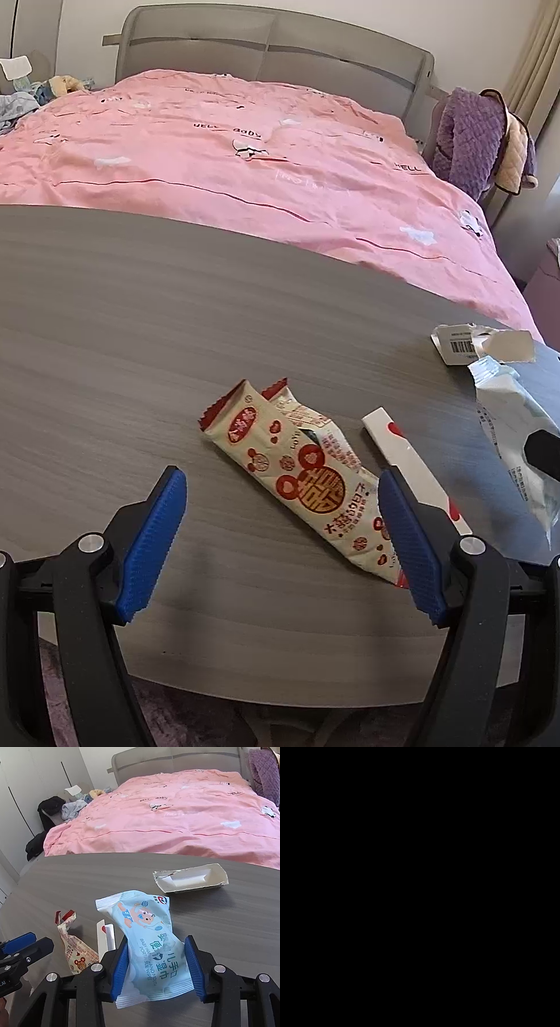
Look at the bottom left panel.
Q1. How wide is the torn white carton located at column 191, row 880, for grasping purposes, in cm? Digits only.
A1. 2.6

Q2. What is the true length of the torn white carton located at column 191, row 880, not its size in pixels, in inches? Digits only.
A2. 3.3

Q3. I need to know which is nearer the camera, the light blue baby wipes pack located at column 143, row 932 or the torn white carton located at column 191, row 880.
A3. light blue baby wipes pack

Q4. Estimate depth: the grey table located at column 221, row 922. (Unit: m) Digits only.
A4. 0.170

